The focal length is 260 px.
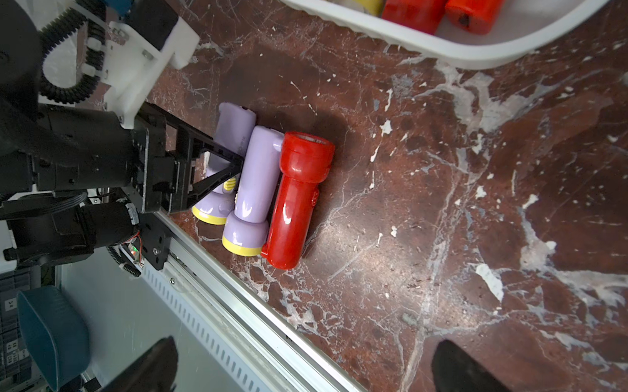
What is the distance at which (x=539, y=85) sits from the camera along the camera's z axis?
17.4 cm

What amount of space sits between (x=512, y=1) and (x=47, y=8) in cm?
70.7

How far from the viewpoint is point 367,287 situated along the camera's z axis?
9.55 inches

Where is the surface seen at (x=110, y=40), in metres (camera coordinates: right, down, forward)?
(-0.136, -0.096, 0.168)

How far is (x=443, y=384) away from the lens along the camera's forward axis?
89 millimetres

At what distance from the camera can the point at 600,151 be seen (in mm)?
164

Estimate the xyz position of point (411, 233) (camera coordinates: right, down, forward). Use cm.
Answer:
(8.0, 3.0, 21.9)

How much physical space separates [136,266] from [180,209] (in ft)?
1.053

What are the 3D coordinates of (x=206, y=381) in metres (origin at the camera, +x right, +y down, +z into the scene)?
(-0.162, 0.260, 0.377)

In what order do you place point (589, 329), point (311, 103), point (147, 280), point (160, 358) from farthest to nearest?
point (147, 280), point (311, 103), point (589, 329), point (160, 358)

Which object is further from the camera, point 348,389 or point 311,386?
point 311,386

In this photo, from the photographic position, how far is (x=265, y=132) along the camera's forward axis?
0.794 feet

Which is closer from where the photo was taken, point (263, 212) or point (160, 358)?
point (160, 358)

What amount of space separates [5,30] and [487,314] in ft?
1.048

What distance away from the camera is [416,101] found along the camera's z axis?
20.8cm

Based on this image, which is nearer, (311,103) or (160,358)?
(160,358)

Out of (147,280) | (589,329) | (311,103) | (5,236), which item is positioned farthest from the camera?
(147,280)

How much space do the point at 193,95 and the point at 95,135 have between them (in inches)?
6.61

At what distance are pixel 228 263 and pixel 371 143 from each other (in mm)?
227

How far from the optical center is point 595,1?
11.3 centimetres

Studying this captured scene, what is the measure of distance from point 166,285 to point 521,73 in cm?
47.6

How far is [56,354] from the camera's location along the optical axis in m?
0.523

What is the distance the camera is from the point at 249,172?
0.822ft
